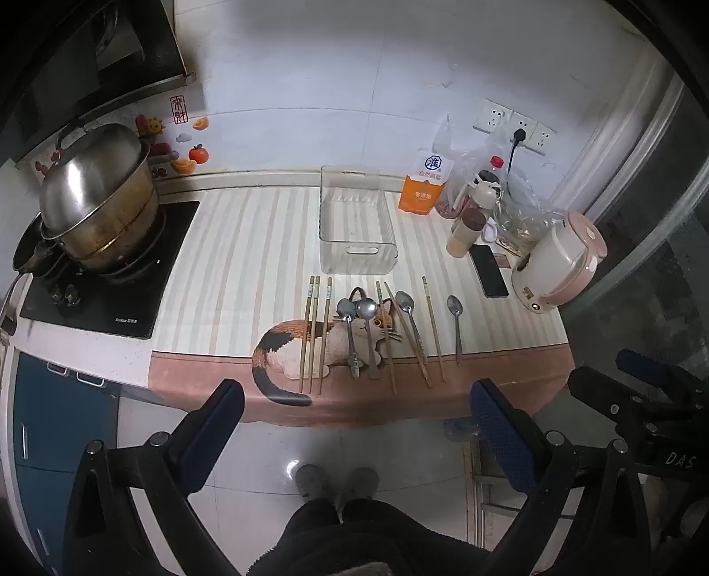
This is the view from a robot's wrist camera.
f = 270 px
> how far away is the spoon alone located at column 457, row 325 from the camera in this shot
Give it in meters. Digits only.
0.548
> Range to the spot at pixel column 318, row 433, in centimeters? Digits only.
110.7
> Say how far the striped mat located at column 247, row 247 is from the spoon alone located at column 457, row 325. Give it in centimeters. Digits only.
49.7
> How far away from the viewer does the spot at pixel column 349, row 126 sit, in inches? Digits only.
22.4
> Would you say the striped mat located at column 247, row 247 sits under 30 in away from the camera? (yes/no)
yes
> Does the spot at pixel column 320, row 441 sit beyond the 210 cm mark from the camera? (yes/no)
no
